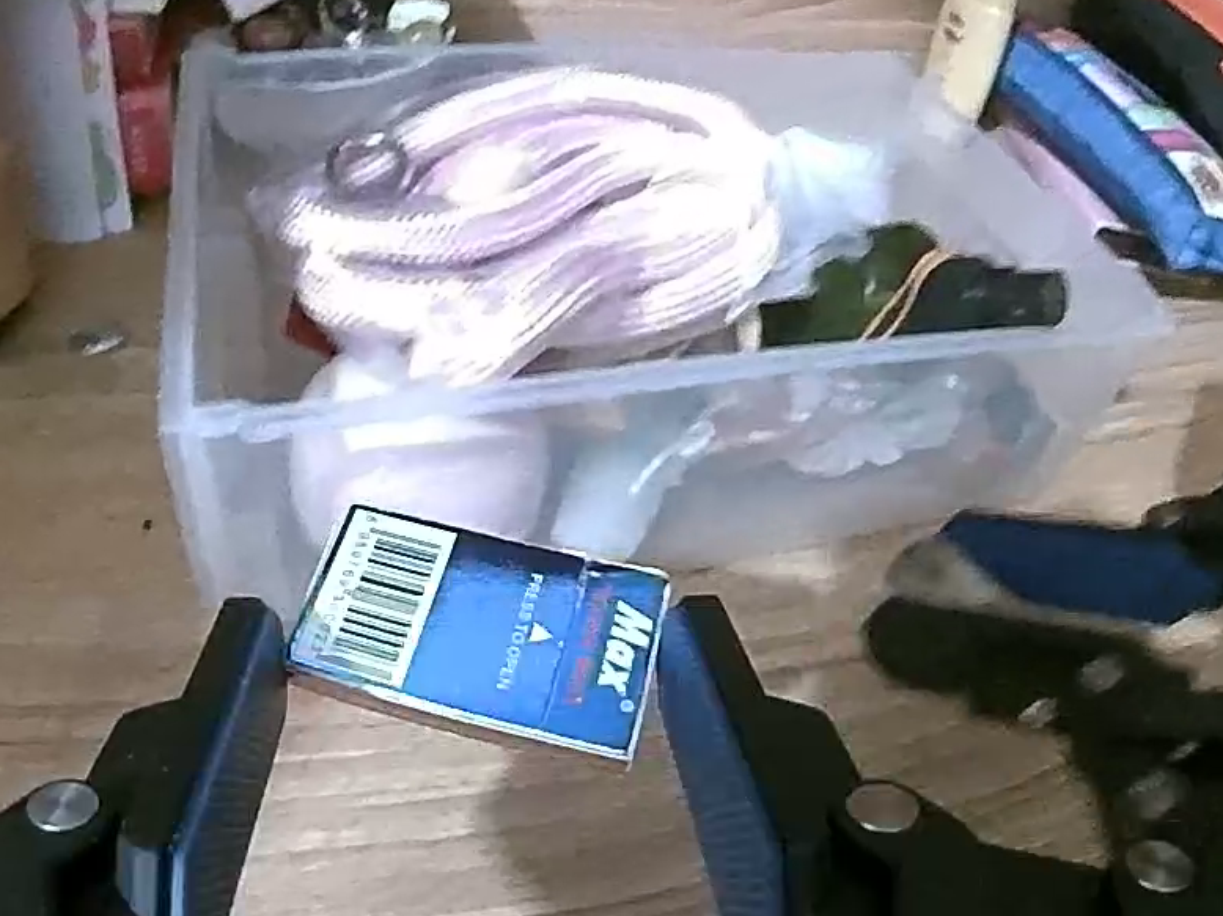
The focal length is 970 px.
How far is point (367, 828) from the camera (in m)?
0.185
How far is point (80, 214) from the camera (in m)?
0.324
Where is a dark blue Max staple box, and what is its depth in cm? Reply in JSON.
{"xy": [436, 622], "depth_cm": 12.3}
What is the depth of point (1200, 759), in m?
0.097
